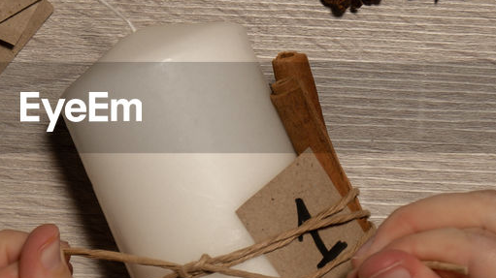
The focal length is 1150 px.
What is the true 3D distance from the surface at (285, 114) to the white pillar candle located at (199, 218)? ~0.05m
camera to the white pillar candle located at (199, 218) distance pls ~0.39m
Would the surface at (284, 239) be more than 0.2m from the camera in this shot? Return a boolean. True
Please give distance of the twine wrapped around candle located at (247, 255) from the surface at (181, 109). ~0.05m
